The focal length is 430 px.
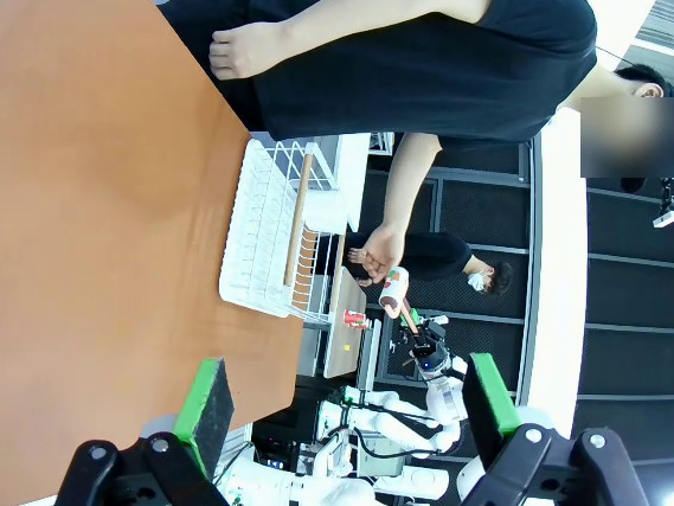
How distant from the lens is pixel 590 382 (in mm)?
2937

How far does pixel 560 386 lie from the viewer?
297.8 cm

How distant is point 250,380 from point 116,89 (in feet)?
2.292

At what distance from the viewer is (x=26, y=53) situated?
11.19 inches

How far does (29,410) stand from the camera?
0.327 metres

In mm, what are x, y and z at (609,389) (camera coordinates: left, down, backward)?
(-2214, 1118, -2887)

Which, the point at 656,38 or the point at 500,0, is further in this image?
the point at 656,38

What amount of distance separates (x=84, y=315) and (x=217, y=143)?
0.376 m

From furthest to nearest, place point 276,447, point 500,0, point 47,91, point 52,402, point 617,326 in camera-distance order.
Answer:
point 617,326, point 276,447, point 500,0, point 52,402, point 47,91

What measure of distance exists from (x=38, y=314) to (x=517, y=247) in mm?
3537

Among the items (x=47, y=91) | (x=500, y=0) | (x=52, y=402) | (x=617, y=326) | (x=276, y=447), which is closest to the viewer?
(x=47, y=91)

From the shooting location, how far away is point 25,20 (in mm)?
270

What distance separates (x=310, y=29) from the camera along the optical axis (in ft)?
1.924

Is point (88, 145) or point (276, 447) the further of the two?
point (276, 447)

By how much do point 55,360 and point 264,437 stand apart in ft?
5.782

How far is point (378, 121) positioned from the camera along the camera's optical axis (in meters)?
0.809

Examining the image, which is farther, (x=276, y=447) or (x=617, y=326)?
(x=617, y=326)

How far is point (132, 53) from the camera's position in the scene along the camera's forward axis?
0.433 m

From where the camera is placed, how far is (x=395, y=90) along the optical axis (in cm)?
74.0

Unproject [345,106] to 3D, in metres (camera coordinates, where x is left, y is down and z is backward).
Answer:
(-0.015, -0.277, -0.780)

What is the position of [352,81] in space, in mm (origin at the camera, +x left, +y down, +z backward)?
(-27, -312, -738)

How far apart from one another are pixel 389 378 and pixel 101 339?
3.061 m

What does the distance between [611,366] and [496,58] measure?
3247mm
